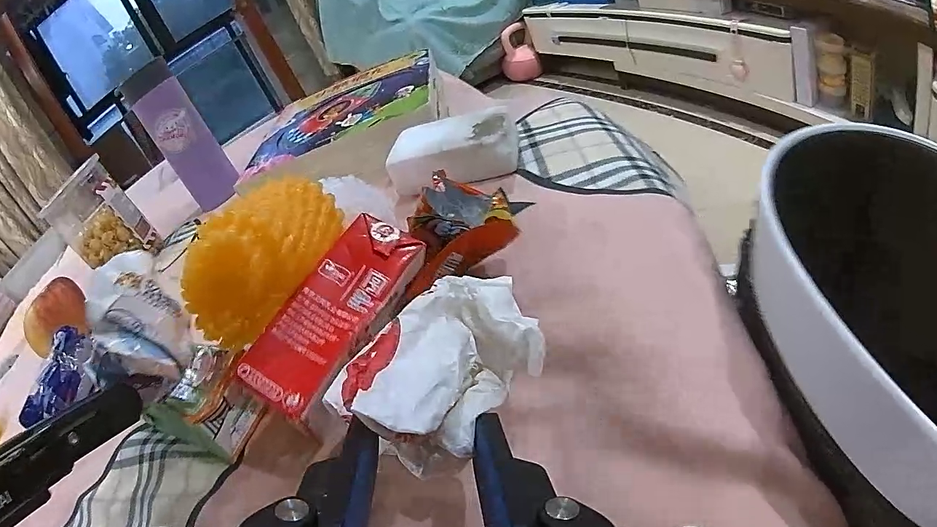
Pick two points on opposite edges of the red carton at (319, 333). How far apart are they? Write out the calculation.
True span: about 8.0 cm
Opposite edges: (265, 400), (402, 232)
Span in pixels = sqrt((402 - 265)^2 + (400 - 232)^2) = 217 px
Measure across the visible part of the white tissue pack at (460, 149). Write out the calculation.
True span: about 8.5 cm
Opposite edges: (386, 168), (518, 136)
Span in pixels = sqrt((518 - 386)^2 + (168 - 136)^2) = 136 px
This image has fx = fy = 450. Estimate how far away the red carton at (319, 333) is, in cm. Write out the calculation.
Distance from the camera = focal length * true span / span in pixels = 450 * 8.0 / 217 = 16.6 cm
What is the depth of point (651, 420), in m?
0.127
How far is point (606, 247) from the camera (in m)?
0.191
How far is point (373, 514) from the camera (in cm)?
14.7
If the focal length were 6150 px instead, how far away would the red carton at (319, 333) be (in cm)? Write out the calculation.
Distance from the camera = focal length * true span / span in pixels = 6150 * 8.0 / 217 = 226.7 cm
